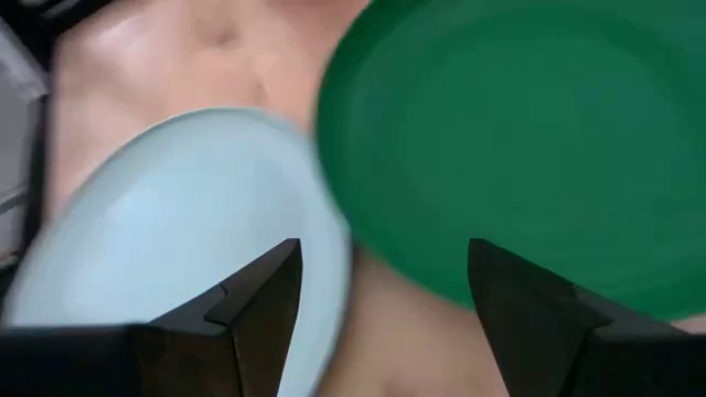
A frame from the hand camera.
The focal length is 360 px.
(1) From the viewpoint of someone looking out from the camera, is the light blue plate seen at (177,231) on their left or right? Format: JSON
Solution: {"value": "left"}
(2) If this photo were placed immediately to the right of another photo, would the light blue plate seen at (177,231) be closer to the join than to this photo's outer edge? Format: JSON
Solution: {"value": "yes"}
